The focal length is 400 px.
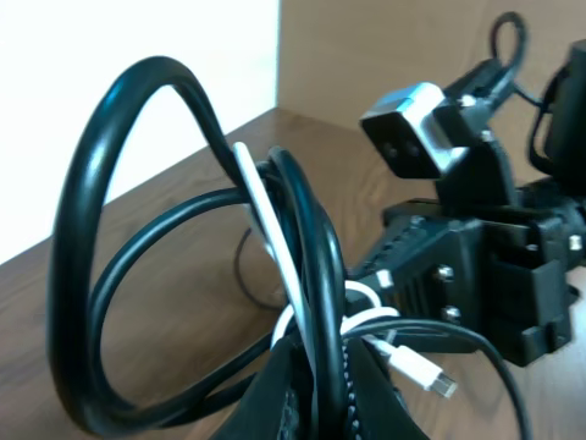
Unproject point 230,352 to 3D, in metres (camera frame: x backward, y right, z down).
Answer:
(-0.423, -0.065, 0.140)

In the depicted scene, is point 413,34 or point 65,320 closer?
point 65,320

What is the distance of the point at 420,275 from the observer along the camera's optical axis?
0.176 m

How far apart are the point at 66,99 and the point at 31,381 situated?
32.4 centimetres

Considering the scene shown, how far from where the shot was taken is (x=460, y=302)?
178 millimetres

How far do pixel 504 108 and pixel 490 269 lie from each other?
698 millimetres

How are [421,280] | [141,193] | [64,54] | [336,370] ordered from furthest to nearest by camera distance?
[141,193] → [64,54] → [421,280] → [336,370]

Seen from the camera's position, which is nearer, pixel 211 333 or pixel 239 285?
pixel 211 333

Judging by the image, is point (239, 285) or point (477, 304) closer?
point (477, 304)

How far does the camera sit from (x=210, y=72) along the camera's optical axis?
2.407 feet

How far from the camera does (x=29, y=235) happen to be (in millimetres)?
520

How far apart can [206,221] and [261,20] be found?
1.552 feet

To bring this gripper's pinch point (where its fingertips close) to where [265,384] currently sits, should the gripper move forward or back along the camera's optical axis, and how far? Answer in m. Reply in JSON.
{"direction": "back", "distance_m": 0.024}

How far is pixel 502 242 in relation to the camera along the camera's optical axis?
17.4 cm

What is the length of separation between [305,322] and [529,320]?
0.128 m

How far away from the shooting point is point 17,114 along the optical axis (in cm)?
45.9

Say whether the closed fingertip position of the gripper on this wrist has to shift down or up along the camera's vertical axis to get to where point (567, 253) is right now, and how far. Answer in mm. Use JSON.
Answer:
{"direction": "up", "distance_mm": 19}

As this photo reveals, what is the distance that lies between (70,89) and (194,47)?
24.0 cm

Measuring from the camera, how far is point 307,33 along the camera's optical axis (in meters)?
0.856

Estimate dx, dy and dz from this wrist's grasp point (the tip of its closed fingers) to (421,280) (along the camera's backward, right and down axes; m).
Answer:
(-0.083, 0.053, -0.006)

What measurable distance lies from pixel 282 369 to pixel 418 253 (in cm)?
11.5

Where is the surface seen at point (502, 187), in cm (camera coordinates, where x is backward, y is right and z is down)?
(-18.5, 10.2, -1.6)

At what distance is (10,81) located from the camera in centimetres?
44.2

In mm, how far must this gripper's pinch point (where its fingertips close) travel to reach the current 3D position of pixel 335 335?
16

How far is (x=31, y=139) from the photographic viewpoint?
0.482 m

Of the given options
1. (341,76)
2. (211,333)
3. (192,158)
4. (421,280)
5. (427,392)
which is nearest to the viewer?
(421,280)

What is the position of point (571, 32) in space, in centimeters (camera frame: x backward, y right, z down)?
(-63.8, 47.6, -32.0)
